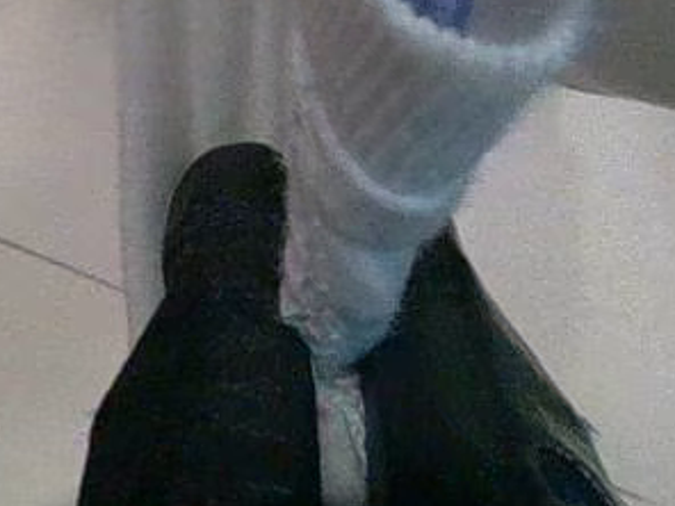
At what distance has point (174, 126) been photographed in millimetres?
102

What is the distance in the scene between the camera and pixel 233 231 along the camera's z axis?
0.233 feet

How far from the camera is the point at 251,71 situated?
97 mm

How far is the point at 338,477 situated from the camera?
0.215 ft

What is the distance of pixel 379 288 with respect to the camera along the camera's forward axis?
0.212ft

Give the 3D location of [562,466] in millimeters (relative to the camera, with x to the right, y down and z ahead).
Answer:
(14, 13, 62)

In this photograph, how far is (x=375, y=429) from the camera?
0.066m

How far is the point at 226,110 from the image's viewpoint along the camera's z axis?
98mm

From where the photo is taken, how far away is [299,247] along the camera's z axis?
0.065 meters

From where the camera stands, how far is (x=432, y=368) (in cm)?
6.4
